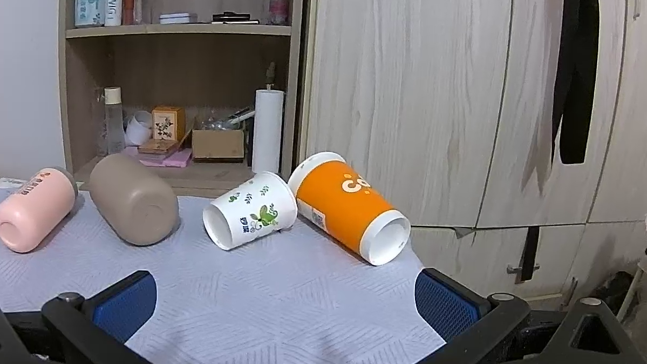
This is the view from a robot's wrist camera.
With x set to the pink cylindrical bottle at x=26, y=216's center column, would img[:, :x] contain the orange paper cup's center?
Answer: No.
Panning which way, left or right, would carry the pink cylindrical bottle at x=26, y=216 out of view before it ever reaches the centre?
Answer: Right.
